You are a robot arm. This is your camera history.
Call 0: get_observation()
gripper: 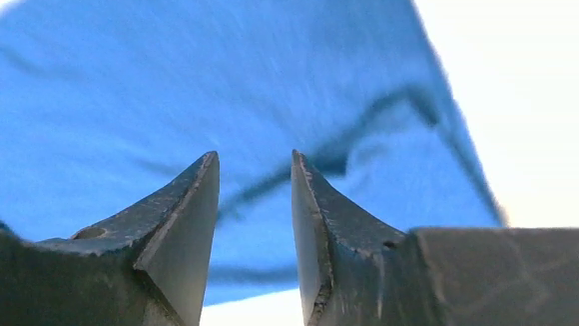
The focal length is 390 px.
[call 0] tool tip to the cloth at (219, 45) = 8 centimeters.
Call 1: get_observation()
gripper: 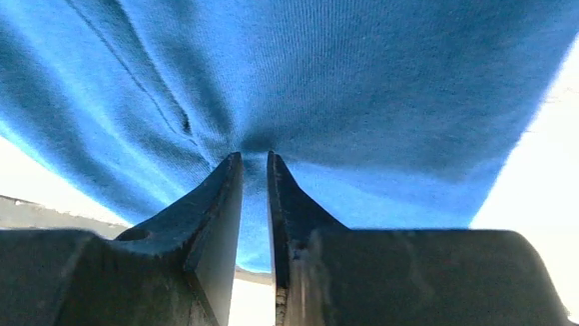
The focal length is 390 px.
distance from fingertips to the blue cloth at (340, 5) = 8 centimeters.
